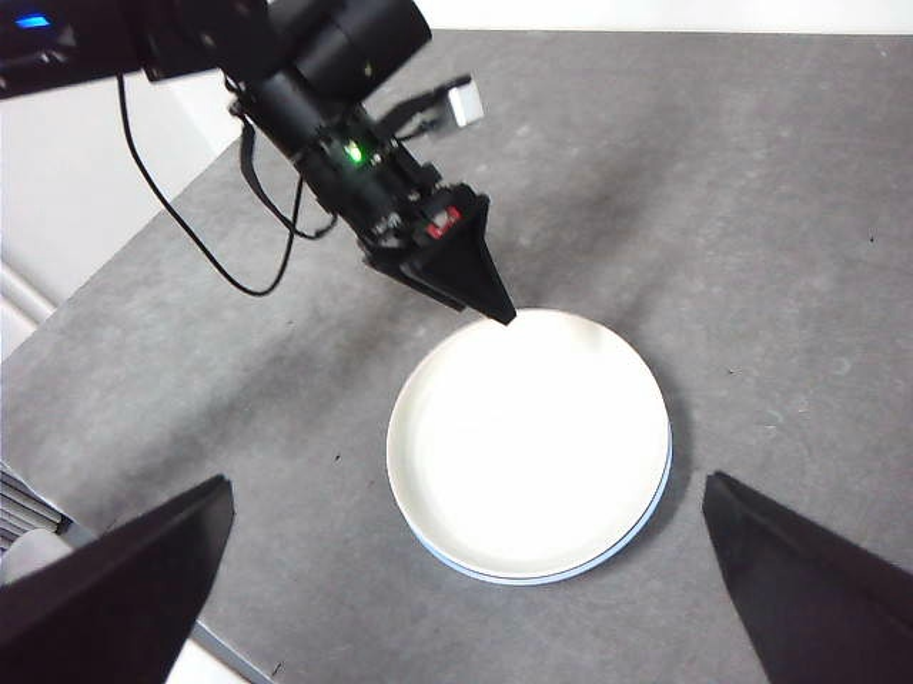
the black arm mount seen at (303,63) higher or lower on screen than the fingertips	higher
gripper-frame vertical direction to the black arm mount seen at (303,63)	up
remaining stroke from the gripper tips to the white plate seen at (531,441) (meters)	0.310
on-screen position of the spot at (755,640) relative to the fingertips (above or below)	below
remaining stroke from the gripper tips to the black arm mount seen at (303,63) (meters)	0.252
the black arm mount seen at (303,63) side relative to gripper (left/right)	left
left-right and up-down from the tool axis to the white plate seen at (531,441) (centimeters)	right: 4.7, then down: 16.9
